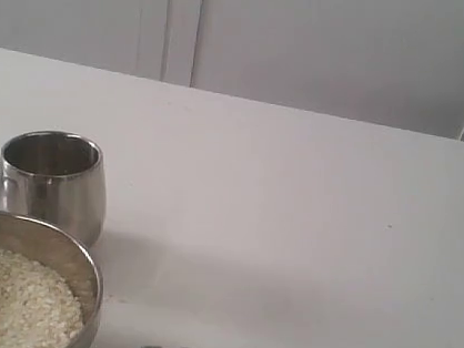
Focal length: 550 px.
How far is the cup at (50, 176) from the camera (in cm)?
38.7
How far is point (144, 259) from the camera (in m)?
0.433
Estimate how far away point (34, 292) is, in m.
0.318
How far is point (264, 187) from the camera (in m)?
0.555
